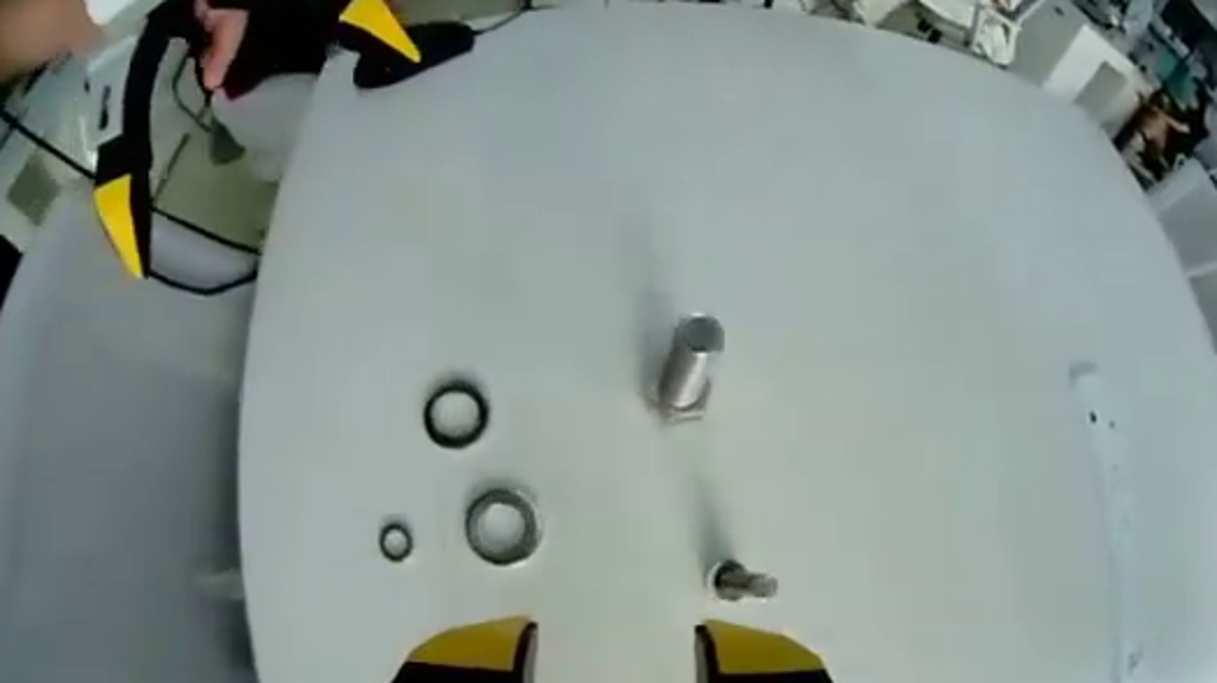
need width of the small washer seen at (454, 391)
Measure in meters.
0.034 metres
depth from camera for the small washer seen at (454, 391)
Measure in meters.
Around 0.240 metres.
